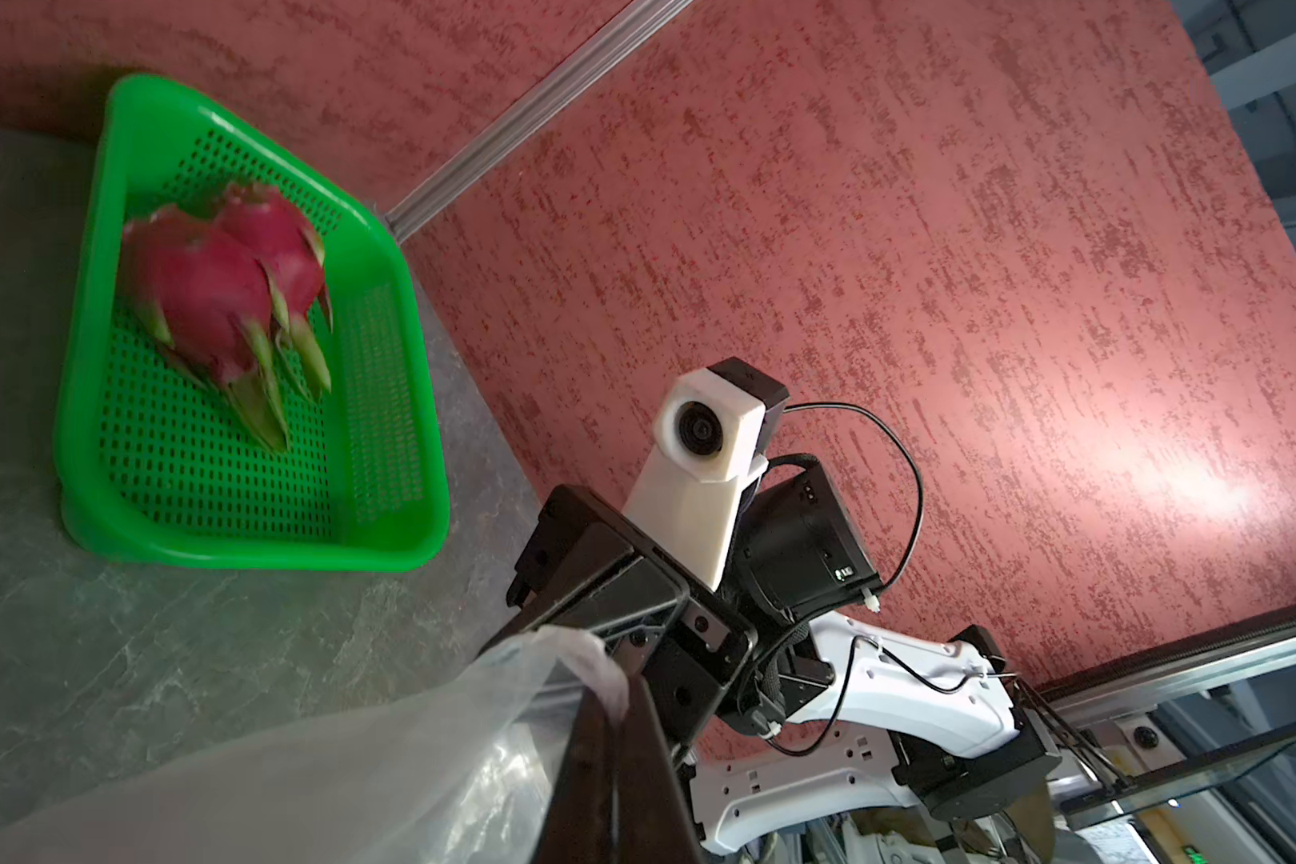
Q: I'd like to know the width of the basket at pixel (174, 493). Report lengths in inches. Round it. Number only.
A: 11
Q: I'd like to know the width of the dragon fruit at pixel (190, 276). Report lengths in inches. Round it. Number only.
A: 4
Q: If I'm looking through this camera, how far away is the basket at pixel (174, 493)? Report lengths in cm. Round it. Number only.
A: 38
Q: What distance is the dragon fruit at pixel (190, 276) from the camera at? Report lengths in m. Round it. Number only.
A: 0.38
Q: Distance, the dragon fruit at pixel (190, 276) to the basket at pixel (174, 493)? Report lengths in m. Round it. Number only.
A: 0.14
